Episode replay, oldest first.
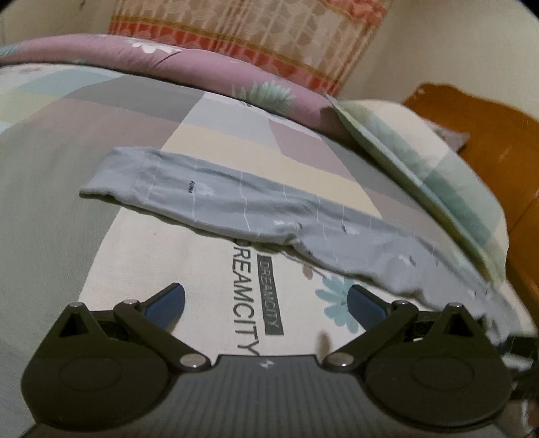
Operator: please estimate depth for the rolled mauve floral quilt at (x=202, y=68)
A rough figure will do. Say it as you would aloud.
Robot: Fifty-six centimetres
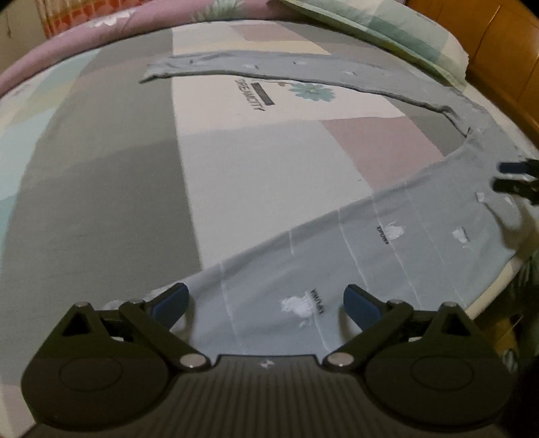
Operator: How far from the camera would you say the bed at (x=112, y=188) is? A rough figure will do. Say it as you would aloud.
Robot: Twenty-one centimetres
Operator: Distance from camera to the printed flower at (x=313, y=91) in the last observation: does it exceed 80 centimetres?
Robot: No
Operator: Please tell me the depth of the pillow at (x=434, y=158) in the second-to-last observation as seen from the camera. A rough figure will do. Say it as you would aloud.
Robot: Fifty-five centimetres
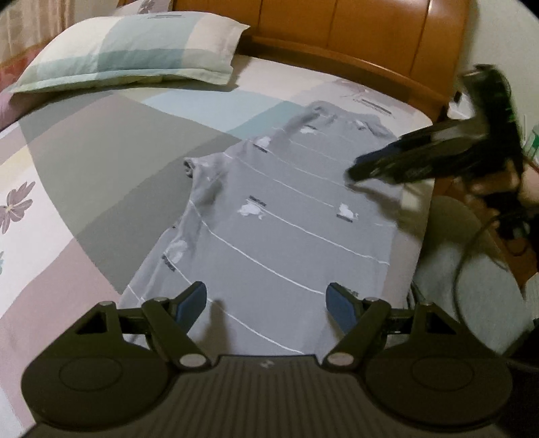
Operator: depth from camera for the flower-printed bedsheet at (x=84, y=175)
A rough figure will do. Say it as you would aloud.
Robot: Twenty-six centimetres
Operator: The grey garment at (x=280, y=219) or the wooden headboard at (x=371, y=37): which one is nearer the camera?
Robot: The grey garment
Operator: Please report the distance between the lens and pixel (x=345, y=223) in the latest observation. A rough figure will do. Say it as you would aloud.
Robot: Twenty-five centimetres
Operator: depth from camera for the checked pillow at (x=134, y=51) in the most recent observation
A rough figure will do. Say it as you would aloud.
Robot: Forty-one centimetres
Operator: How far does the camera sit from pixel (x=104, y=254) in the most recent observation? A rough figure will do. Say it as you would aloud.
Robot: Twenty centimetres
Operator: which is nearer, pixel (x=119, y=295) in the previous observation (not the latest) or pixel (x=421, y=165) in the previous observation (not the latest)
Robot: Pixel (x=119, y=295) in the previous observation (not the latest)
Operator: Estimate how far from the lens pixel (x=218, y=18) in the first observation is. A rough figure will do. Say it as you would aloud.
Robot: One hundred forty-nine centimetres
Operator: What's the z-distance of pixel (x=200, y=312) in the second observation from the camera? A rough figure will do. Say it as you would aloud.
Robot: Sixteen centimetres
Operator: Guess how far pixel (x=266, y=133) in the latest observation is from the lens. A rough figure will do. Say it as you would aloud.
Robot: Thirty-two centimetres
